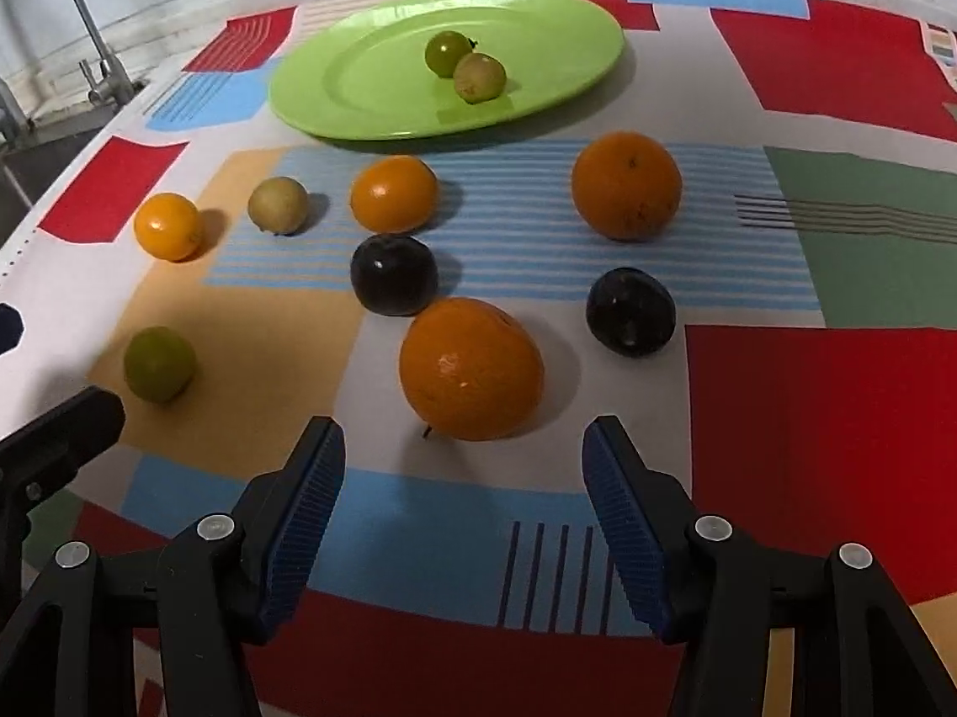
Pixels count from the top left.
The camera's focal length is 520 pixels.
Prompt: Suppose the green lime is dragged straight away from the large orange at (471, 368). Which way does it move in the camera's view, left or right?
(a) left (b) right
Response: (a)

Prompt: If you cut the photo in half but wanted to keep the green lime, which half would you keep, right or left?
(a) left (b) right
Response: (a)

